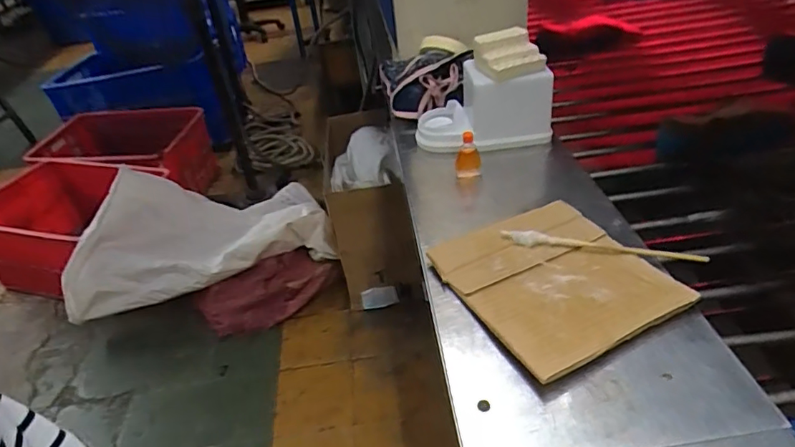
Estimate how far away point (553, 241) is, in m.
0.535
